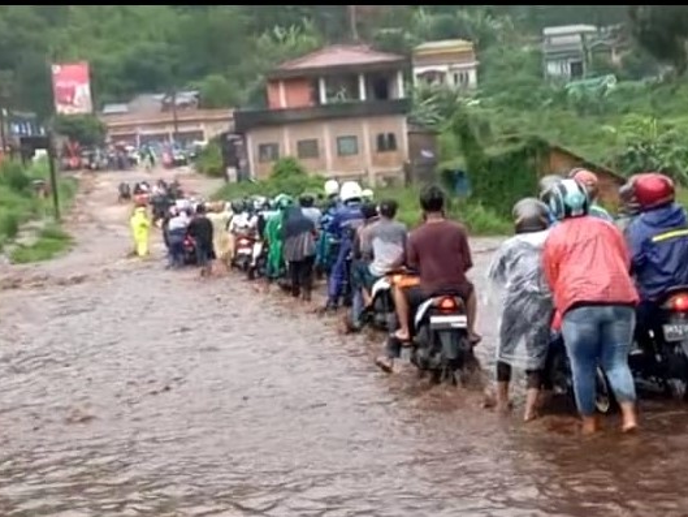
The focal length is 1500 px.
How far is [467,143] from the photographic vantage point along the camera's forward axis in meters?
41.0

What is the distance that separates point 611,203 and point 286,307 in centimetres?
1666

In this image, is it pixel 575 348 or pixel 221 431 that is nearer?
pixel 575 348

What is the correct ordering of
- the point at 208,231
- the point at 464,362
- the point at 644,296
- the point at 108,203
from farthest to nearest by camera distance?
1. the point at 108,203
2. the point at 208,231
3. the point at 464,362
4. the point at 644,296

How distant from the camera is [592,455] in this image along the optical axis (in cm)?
887

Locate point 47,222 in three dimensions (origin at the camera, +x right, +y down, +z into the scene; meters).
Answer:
(-11.14, -1.37, 56.43)

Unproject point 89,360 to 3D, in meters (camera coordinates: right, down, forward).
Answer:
(-2.86, 1.14, 16.87)

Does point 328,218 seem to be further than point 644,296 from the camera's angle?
Yes

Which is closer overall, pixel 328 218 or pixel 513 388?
pixel 513 388

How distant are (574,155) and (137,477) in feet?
104

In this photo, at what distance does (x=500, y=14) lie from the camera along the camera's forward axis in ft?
258

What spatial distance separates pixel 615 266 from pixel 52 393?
6.93 meters

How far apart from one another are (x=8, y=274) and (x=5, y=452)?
25.7m

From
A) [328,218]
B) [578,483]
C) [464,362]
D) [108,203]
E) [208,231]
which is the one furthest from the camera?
[108,203]

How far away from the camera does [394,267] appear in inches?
529

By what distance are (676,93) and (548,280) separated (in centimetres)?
4169

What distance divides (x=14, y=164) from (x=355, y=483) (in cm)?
6336

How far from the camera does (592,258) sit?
29.9ft

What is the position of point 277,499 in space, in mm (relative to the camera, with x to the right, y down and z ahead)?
(-373, 1353, 8422)

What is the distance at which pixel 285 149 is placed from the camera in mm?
63930

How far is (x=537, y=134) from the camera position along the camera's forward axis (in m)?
41.4

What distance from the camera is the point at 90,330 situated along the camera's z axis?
67.0 feet

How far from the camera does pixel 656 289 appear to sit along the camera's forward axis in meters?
9.84
